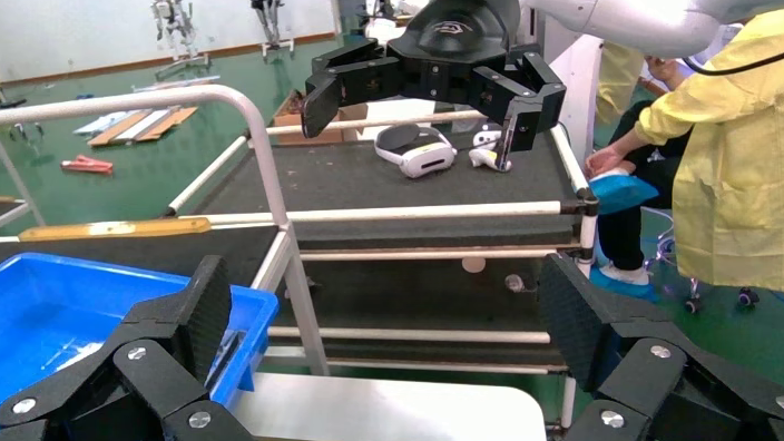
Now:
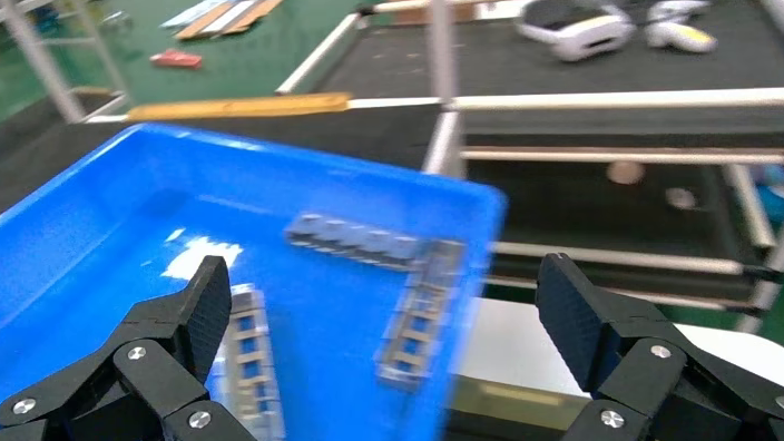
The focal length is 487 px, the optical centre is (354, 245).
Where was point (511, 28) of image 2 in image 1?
[373, 149]
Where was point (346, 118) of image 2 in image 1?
[204, 238]
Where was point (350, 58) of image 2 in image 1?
[238, 174]
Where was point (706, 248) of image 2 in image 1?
[533, 323]
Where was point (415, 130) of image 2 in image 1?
[253, 247]
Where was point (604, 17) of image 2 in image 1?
[436, 143]
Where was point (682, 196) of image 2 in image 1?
[516, 281]
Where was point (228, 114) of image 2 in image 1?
[110, 235]
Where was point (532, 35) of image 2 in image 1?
[385, 156]
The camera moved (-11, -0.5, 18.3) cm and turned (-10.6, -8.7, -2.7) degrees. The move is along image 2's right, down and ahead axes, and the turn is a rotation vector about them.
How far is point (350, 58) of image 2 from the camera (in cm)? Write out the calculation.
Match in image 1: (238, 174)
Lens distortion: small
Corrected for the turn = (238, 174) rotated by (10.6, 8.7, 2.7) degrees = (316, 77)
Shift in x = 316 - 350 = -34 px
Pixels from centre = 316 - 354 = -38 px
Depth = (focal length · move right - pixels from centre · move ahead) / shift = (487 · (-11) - (-38) · 18.3) / (-34) = (-5357 - (-695.4)) / (-34) = -4661.6 / (-34) = 137.1 cm
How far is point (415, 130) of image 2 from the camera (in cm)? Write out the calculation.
Match in image 1: (253, 247)
Lens distortion: small
Corrected for the turn = (253, 247) rotated by (10.6, 8.7, 2.7) degrees = (330, 154)
Shift in x = 330 - 415 = -85 px
Pixels from centre = 330 - 354 = -24 px
Depth = (focal length · move right - pixels from centre · move ahead) / shift = (487 · (-11) - (-24) · 18.3) / (-85) = (-5357 - (-439.2)) / (-85) = -4917.8 / (-85) = 57.9 cm
